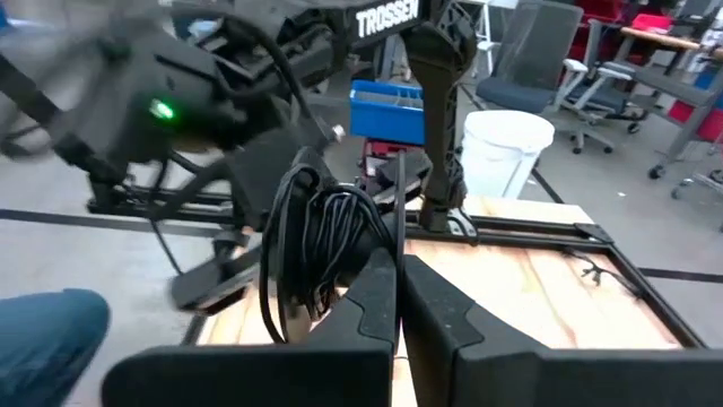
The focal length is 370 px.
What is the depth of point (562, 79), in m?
2.844
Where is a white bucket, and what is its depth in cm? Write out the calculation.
Position in the image: (505, 147)
Edge pixels: (462, 150), (537, 157)
Size in pixels = √((537 − 462)² + (157 − 150)²) = 75 px
True size ≈ 37.7 cm
Depth = focal length × true size / size in pixels = 370 × 37.7 / 75 = 186.0 cm
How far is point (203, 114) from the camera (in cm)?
21.5
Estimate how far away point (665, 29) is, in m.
3.278
